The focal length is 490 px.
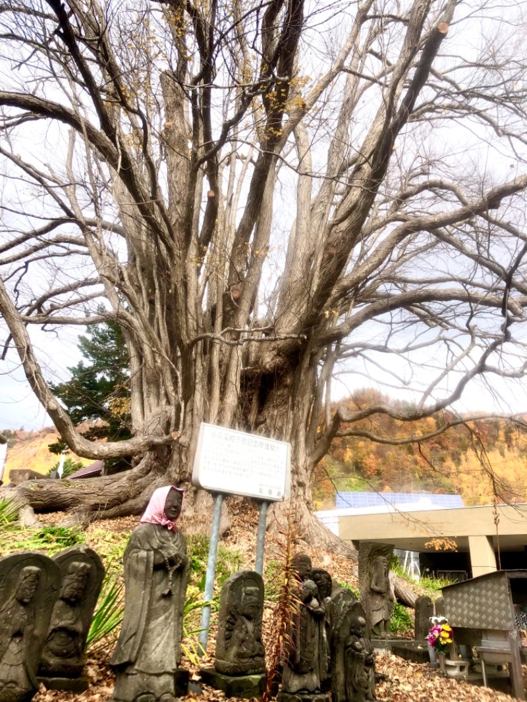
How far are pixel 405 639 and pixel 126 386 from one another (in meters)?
8.98

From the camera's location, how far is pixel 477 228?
8609 mm

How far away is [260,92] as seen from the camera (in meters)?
5.52

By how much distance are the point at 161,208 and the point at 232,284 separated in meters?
2.93

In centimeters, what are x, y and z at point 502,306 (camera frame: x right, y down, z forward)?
(410, -76, 842)

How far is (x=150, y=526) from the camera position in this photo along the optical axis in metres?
3.66

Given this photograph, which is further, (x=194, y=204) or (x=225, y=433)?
(x=194, y=204)

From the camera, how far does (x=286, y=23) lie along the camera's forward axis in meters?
5.85

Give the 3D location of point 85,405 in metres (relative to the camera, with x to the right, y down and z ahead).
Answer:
(-5.74, 1.78, 15.87)

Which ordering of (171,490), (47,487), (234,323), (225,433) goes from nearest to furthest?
1. (171,490)
2. (225,433)
3. (47,487)
4. (234,323)

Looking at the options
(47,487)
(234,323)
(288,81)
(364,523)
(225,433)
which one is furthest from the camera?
(364,523)

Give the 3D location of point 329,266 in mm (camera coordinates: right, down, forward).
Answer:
(1145, -1478, 8570)

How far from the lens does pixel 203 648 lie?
4.42m

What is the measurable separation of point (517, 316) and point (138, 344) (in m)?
7.49

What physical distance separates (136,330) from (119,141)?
4.19 metres

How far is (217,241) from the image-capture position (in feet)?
31.8

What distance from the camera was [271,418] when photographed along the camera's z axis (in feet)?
32.6

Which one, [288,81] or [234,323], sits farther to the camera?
[234,323]

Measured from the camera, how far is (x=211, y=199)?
26.1 ft

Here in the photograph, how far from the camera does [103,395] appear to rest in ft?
51.9

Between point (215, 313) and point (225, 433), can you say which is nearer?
point (225, 433)

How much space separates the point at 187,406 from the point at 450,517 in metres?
12.7

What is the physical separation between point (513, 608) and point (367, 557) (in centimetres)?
190
